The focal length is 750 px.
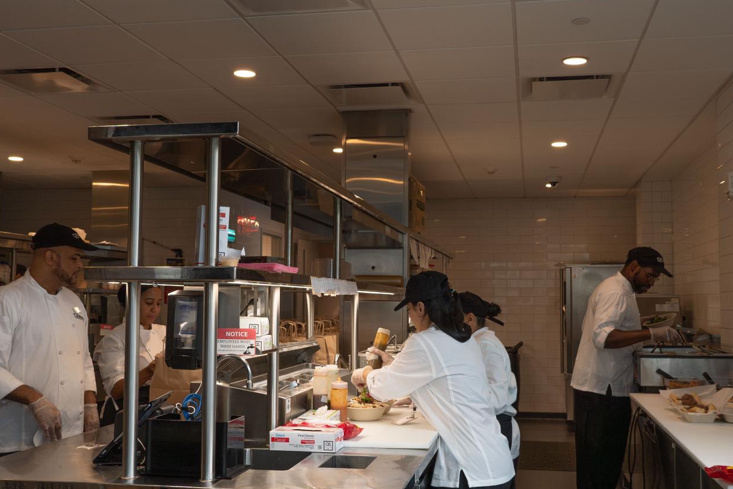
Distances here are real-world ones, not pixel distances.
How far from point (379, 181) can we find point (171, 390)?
9.08 ft

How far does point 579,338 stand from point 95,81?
5.96 metres

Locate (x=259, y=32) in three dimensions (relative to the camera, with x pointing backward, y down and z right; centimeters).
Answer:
(-402, -111, -55)

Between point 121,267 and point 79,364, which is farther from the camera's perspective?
point 79,364

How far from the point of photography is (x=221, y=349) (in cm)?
250

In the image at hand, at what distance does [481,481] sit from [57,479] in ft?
4.57

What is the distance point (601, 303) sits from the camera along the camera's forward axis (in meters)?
4.43

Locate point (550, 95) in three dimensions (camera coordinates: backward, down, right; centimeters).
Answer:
(-493, -98, 122)

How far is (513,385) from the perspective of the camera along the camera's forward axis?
3821mm

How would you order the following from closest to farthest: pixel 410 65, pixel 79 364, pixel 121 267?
pixel 121 267 → pixel 79 364 → pixel 410 65

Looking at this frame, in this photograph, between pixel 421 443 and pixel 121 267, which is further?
pixel 421 443

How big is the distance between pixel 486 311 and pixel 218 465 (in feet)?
6.13

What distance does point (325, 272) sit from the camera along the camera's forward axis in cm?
338

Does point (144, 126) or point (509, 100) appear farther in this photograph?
point (509, 100)

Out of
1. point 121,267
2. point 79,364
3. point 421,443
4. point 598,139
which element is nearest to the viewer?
point 121,267

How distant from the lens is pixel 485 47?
410cm

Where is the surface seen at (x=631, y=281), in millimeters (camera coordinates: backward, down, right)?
(-4545, 232, 1640)

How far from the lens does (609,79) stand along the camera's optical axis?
4.64 m

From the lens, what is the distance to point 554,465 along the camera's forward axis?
6.40 m

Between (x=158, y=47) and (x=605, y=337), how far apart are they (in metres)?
3.01

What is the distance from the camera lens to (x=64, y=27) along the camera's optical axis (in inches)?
159

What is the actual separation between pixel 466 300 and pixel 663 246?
205 inches

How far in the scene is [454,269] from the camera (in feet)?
31.7
